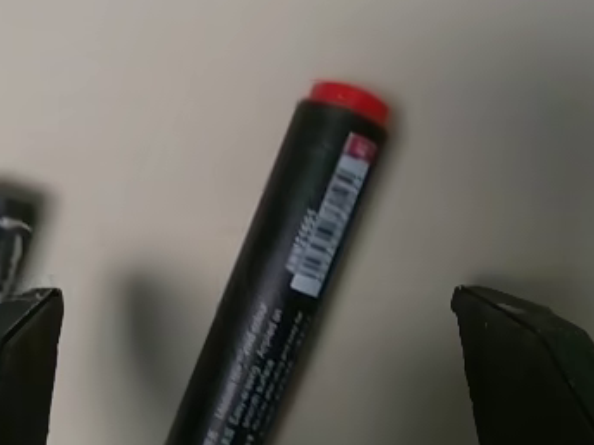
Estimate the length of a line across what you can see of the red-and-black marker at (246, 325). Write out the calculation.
Physical size ≈ 1.7 cm
Edges: (217, 314), (300, 347)
Size in the image = √((300 - 217)² + (347 - 314)²) = 89 px
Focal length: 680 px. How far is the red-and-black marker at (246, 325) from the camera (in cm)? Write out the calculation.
Depth = focal length × physical size / size in the image = 680 × 1.7 / 89 = 13.0 cm
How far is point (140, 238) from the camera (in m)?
0.143
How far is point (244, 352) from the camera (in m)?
0.126
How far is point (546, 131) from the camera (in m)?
0.132
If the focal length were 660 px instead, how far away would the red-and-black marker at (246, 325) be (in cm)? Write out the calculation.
Depth = focal length × physical size / size in the image = 660 × 1.7 / 89 = 12.6 cm
